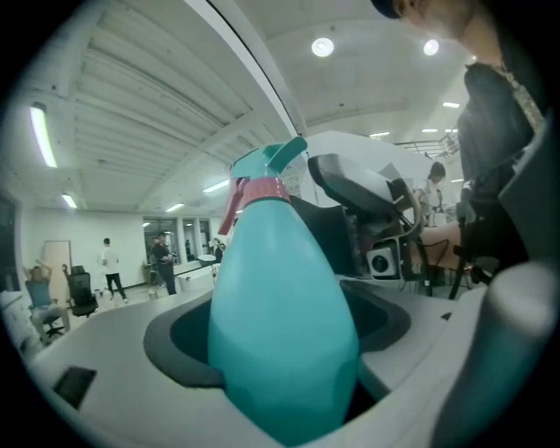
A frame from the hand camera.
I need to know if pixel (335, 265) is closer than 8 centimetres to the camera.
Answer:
nope
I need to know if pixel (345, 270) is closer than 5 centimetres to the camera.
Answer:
nope
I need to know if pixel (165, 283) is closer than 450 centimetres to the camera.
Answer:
yep
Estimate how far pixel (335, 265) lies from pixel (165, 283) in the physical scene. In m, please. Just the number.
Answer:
3.306
